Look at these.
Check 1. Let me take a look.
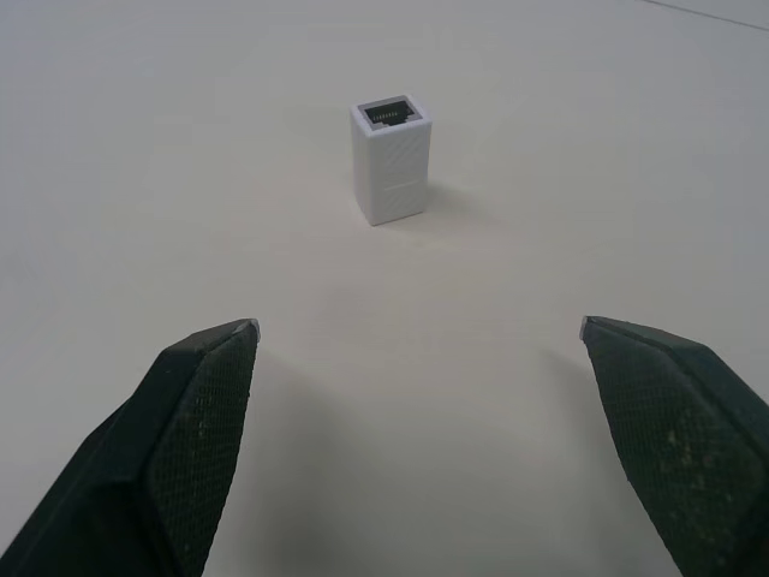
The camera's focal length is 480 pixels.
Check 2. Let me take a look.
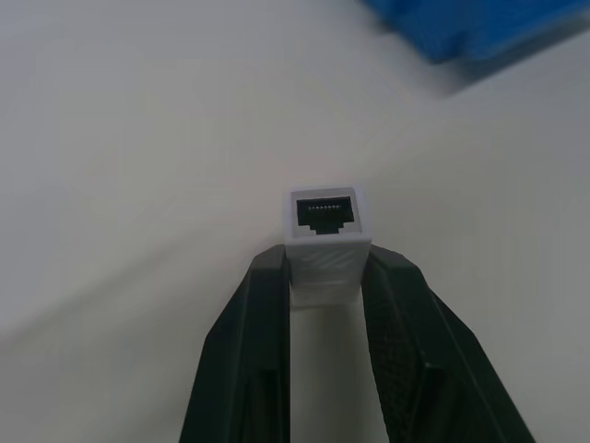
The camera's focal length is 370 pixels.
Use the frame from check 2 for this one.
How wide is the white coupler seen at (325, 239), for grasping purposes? Approximately 1.9 cm.
